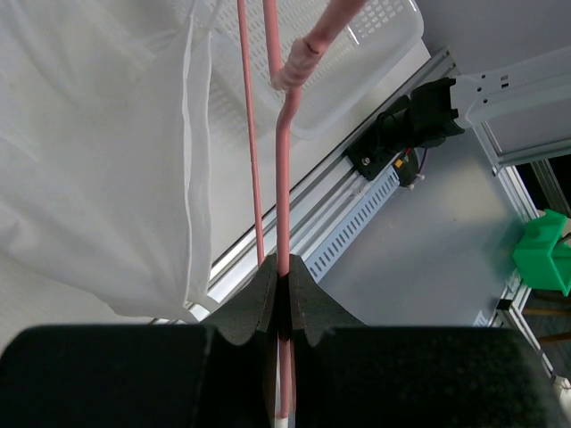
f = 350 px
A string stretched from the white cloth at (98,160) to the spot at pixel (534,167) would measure 103.9in.
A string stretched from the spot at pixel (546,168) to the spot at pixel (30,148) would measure 106.3in.
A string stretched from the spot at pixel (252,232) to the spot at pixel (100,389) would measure 17.6in.
